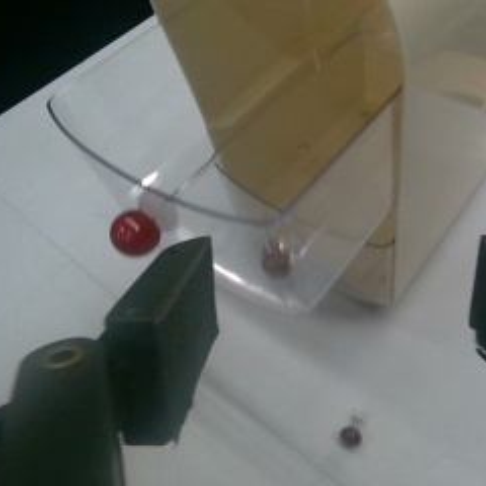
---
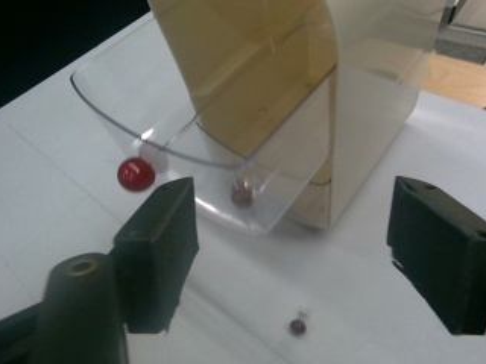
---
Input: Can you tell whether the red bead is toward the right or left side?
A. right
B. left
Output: B. left
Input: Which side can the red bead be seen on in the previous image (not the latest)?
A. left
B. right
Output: A. left
